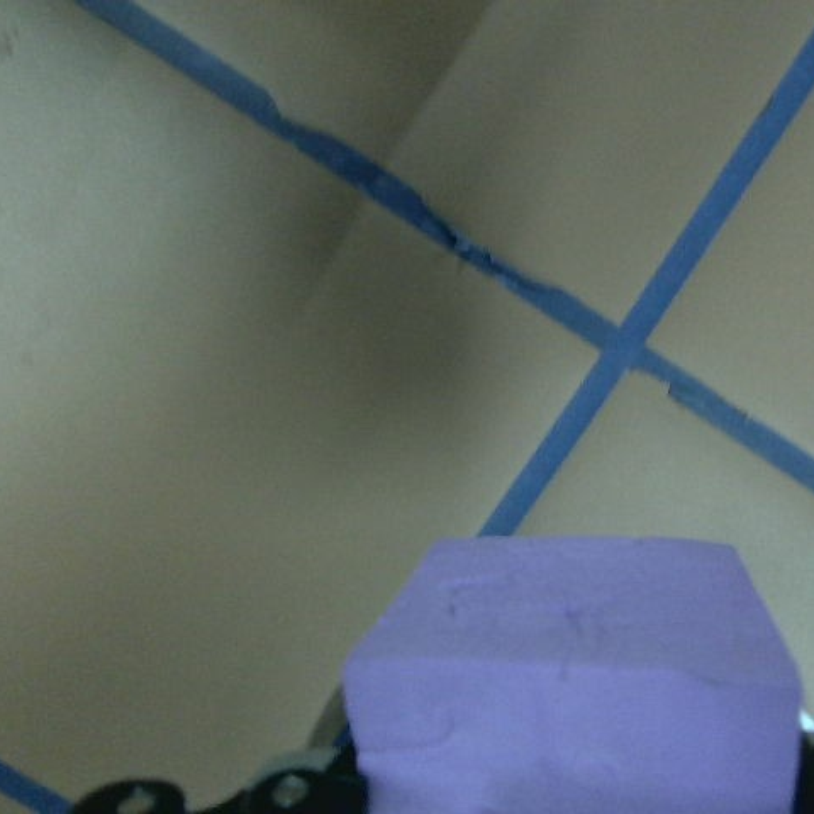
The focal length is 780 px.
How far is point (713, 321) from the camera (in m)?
0.26
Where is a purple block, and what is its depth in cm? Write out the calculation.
Pixel: (568, 677)
Edge pixels: (345, 675), (797, 675)
Size in pixels = 797 − 345 = 452 px
Real size ≈ 6.4 cm
Depth = focal length × real size / size in pixels = 780 × 6.4 / 452 = 11.0 cm
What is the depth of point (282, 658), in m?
0.27
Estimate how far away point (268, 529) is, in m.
0.26
